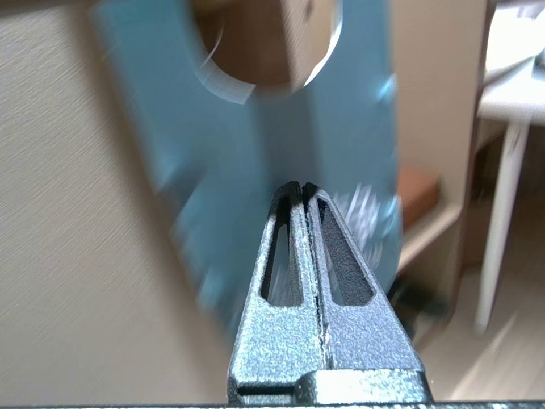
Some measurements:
**Question:** In this picture, how far from the camera is the point at 47,262 in m? Leave out the unit.
**Answer:** 0.143

**Question:** how far is it the point at 510,266 to the point at 57,270
In m, please. Leave out the unit.
**Answer:** 1.450

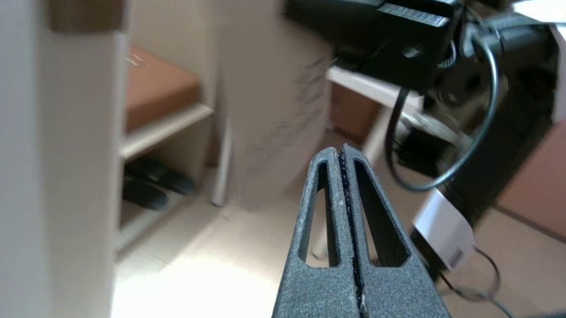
**Question:** In this picture, how far from the camera is the blurred sign located at 273,99 in m? Leave out the unit.
**Answer:** 0.155

**Question:** how far is it the point at 248,117 to the blurred sign located at 273,99
In m, please. Leave out the unit.
**Answer:** 0.016

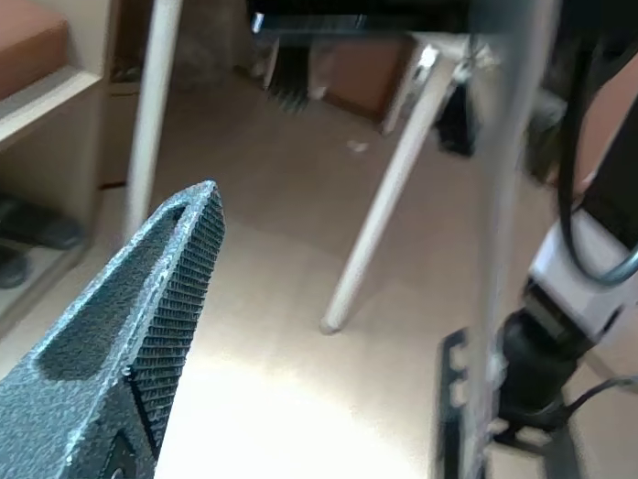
**Question:** In this picture, how far from the camera is the point at 404,427 in m? Leave out the unit.
**Answer:** 1.242

**Question:** how far is it the point at 375,78 to the point at 632,201
In m, please. Leave out the unit.
**Answer:** 1.727

